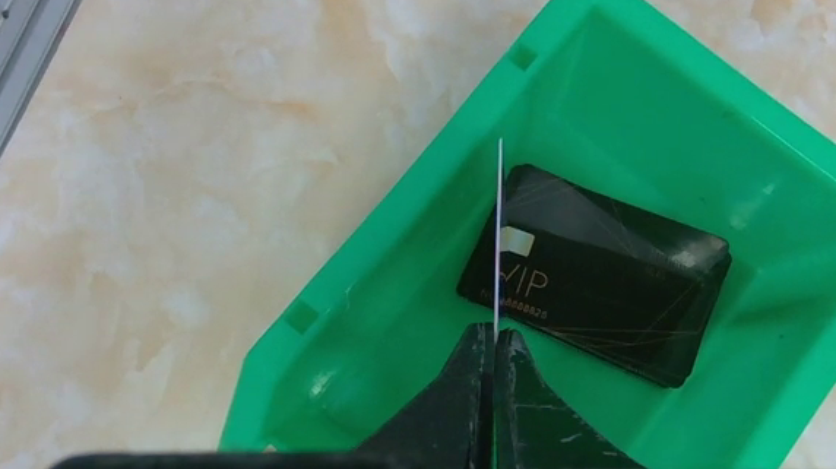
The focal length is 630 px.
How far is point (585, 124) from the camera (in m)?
0.233
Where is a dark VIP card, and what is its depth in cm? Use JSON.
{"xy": [613, 272], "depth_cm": 22.8}
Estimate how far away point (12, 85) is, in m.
0.250
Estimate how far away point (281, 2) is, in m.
0.251
